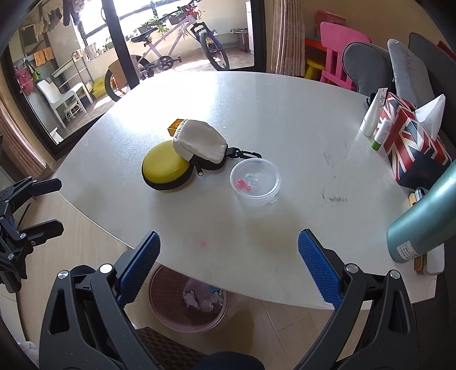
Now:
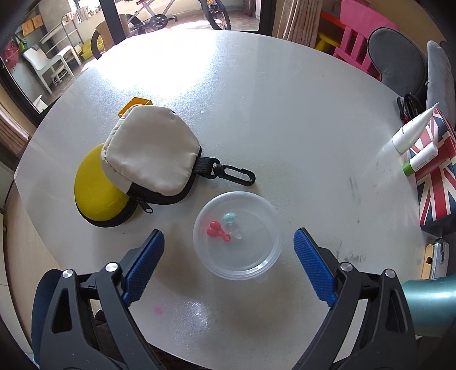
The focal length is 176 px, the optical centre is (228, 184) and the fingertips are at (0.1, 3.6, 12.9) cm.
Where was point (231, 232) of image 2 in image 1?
[250, 183]
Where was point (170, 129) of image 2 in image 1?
[209, 132]
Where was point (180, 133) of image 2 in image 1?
[215, 135]
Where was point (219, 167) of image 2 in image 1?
[240, 152]
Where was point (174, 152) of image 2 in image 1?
[213, 144]
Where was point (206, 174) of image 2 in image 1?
[232, 156]
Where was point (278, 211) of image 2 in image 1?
[277, 167]
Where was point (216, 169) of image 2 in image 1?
[238, 153]
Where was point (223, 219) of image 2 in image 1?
[245, 177]
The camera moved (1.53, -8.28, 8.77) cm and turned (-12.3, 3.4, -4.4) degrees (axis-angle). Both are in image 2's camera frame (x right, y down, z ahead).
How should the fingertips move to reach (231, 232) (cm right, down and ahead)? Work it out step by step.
In image 1: (250, 183)
Lens distortion: small
Corrected for the turn = (250, 183) rotated by (12.3, -3.4, 4.4) degrees = (241, 146)
Disparity in y = 146 − 232 = -86 px
Pixels from centre = 146 − 184 = -38 px
Depth = (focal length × move down − pixels from centre × move ahead) ÷ disparity = (176 × (-8.28) − (-38) × 8.77) ÷ (-86) = (-1457.28 − (-333.26)) ÷ (-86) = -1124.02 ÷ (-86) = 13.1 cm
Right of the camera = (x − centre x) × depth ÷ focal length = (231 − 228) × 13.1 ÷ 176 = 0.2 cm
Down from the camera = (y − centre y) × depth ÷ focal length = (232 − 184) × 13.1 ÷ 176 = 3.6 cm
From the fingertips = (right, down, depth) − fingertips = (0.2, 3.6, 13.1) − (0.1, 3.6, 12.9) = (0.1, 0.0, 0.2) cm
Would closing now pinch that exact spot? yes
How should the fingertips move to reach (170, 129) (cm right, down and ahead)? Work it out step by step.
In image 1: (209, 132)
Lens distortion: small
Corrected for the turn = (209, 132) rotated by (12.3, -3.4, 4.4) degrees = (202, 85)
Disparity in y = 85 − 129 = -44 px
Pixels from centre = 85 − 184 = -99 px
Depth = (focal length × move down − pixels from centre × move ahead) ÷ disparity = (176 × (-8.28) − (-99) × 8.77) ÷ (-44) = (-1457.28 − (-868.23)) ÷ (-44) = -589.05 ÷ (-44) = 13.4 cm
Right of the camera ≈ -4.8 cm
Down from the camera ≈ -4.6 cm
From the fingertips = (right, down, depth) − fingertips = (-4.8, -4.6, 13.4) − (0.1, 3.6, 12.9) = (-4.9, -8.2, 0.5) cm
Would closing now pinch that exact spot? no
